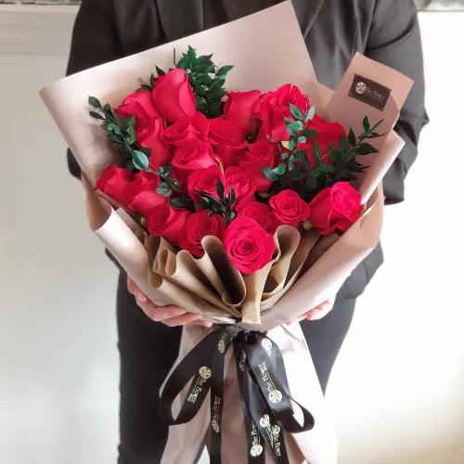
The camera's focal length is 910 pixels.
Compared to 85 centimetres, is the bouquet @ (x=231, y=180) wider?
=> no
